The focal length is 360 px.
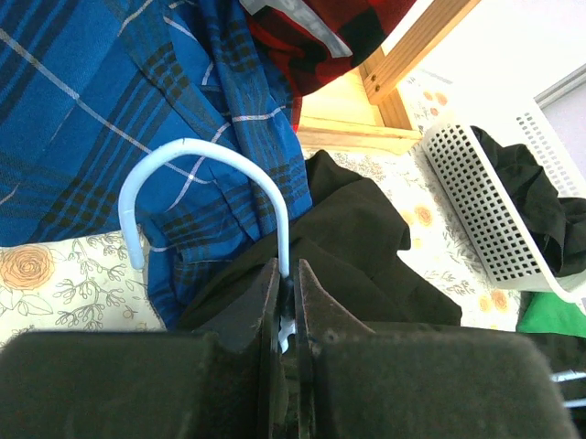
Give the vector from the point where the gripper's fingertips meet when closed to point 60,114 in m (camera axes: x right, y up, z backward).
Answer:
(-0.116, 0.075, -0.030)

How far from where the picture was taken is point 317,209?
34.0cm

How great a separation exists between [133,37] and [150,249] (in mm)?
177

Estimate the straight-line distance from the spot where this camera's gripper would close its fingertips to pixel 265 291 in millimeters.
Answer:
44

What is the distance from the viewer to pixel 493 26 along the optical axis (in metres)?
0.669

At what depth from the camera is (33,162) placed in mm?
186

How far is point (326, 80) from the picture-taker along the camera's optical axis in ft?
0.956

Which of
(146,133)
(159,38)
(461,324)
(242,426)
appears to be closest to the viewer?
(242,426)

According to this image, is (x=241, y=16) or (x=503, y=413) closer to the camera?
(x=503, y=413)

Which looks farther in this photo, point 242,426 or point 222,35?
point 222,35

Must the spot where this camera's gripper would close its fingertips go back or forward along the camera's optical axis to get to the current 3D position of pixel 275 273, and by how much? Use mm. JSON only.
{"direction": "back", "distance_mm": 24}

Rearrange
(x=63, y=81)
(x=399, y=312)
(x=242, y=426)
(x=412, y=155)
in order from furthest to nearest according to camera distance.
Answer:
1. (x=412, y=155)
2. (x=399, y=312)
3. (x=63, y=81)
4. (x=242, y=426)

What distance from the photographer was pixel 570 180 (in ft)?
2.045

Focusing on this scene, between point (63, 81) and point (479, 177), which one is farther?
point (479, 177)

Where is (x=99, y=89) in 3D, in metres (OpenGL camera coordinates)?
(-0.117, 0.081, -0.210)

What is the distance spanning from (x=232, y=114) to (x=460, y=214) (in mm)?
438

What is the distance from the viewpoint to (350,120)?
54.2 cm

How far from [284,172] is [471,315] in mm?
377

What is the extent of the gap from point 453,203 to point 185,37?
480mm

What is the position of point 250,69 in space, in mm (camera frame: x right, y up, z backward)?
(-37, 129, -292)

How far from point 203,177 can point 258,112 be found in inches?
2.77

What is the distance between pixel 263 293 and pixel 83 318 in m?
0.264

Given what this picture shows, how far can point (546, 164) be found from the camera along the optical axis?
64.6cm

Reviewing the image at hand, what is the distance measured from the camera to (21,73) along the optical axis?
0.146 metres

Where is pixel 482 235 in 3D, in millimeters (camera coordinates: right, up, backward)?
(289, -17, -544)

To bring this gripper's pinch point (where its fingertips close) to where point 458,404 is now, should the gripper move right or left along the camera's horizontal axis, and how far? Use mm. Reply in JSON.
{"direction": "right", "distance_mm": 18}

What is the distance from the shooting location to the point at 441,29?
1.512 feet
